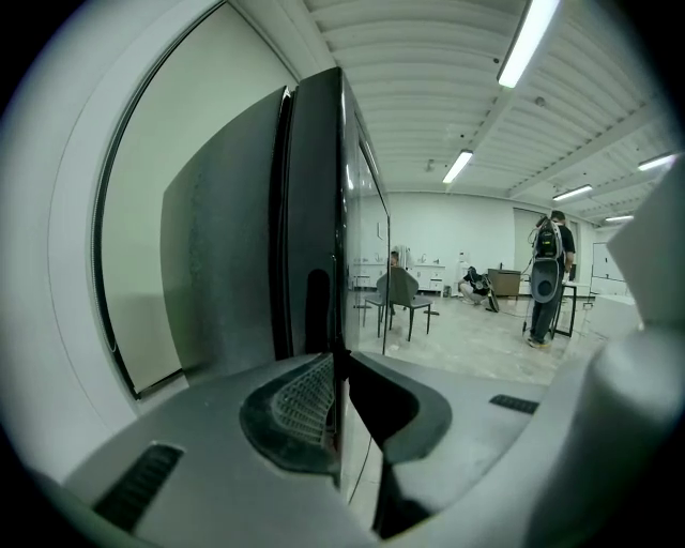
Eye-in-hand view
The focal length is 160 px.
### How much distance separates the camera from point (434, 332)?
1.98 m

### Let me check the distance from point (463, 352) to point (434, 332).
0.54 m

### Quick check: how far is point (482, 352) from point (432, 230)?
3.26 m

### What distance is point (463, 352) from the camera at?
1.45 m

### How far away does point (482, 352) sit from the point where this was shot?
1.40 m

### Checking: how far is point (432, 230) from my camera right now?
3.83 m

